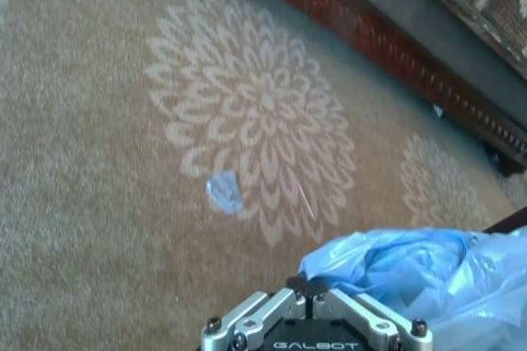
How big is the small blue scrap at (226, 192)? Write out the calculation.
Actual size ≈ 4.6 cm
Edges: (210, 197), (239, 189)
Size in the image = √((239 - 210)² + (197 - 189)²) = 30 px
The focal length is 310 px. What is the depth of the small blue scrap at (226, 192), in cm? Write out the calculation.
Depth = focal length · actual size / size in the image = 310 · 4.6 / 30 = 47.5 cm
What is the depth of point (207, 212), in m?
0.441
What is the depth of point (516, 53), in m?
0.668
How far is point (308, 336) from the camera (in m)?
0.129
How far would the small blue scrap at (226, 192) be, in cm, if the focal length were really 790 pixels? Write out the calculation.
Depth = focal length · actual size / size in the image = 790 · 4.6 / 30 = 121.1 cm
